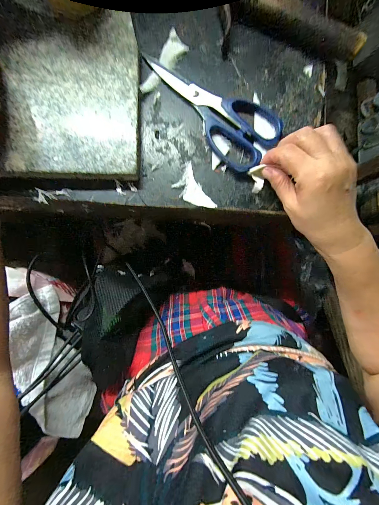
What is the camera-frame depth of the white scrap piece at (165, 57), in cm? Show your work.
Opposite edges: (176, 31), (142, 93)
Actual size across the view: about 8.4 cm
Apparent size = sqrt((176 - 142)^2 + (93 - 31)^2) = 71 px
Focal length: about 230 px
Depth = focal length * actual size / apparent size = 230 * 8.4 / 71 = 27.2 cm
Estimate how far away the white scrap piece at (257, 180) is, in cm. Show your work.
Opposite edges: (258, 165), (256, 193)
Actual size across the view: about 3.2 cm
Apparent size = sqrt((258 - 256)^2 + (193 - 165)^2) = 28 px
Depth = focal length * actual size / apparent size = 230 * 3.2 / 28 = 26.3 cm
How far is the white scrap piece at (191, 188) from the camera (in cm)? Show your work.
Opposite edges: (187, 163), (214, 208)
Actual size across the view: about 6.1 cm
Apparent size = sqrt((214 - 187)^2 + (208 - 163)^2) = 52 px
Depth = focal length * actual size / apparent size = 230 * 6.1 / 52 = 27.0 cm
